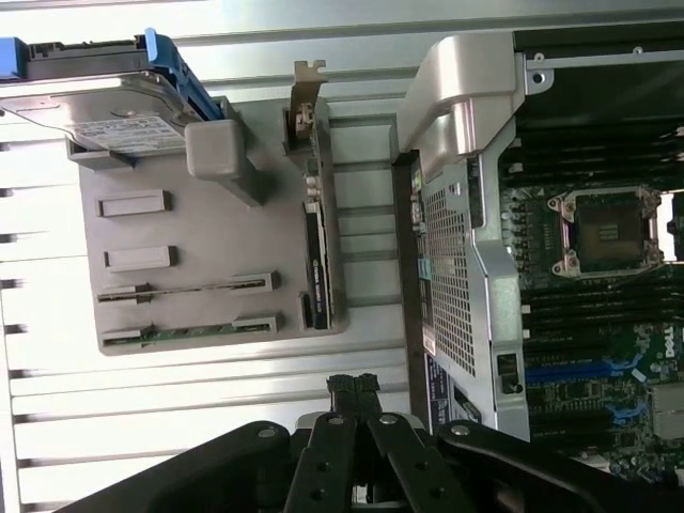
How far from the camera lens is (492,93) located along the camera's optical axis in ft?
0.672

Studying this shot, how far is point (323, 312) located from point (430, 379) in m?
0.127

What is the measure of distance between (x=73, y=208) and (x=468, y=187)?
334 millimetres

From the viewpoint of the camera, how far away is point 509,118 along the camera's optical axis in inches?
8.15

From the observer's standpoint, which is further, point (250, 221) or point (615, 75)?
point (250, 221)

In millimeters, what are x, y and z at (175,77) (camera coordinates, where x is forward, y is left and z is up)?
(227, 90, 100)

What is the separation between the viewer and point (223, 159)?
22.5 centimetres

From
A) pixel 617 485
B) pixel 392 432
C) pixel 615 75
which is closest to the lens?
pixel 617 485

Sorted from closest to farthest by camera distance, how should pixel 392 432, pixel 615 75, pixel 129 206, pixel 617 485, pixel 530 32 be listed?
pixel 617 485
pixel 392 432
pixel 530 32
pixel 615 75
pixel 129 206

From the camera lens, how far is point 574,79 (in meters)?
0.227

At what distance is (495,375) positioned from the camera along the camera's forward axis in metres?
0.207

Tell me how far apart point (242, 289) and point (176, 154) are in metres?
0.129

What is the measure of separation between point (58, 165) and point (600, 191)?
47.0 cm

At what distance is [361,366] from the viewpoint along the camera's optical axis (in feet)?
1.223

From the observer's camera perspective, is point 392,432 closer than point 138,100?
Yes

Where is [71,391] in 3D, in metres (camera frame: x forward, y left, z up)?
(0.370, 0.240, -0.116)

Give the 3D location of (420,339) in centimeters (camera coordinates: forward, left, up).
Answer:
(35.7, -6.8, -6.6)

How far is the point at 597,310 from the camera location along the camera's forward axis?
358 millimetres

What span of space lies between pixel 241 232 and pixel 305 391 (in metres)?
0.151

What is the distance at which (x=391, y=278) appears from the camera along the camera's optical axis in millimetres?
374

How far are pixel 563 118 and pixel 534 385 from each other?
22.4 cm

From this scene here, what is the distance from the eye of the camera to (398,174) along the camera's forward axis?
35.6cm

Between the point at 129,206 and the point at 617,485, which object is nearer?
the point at 617,485
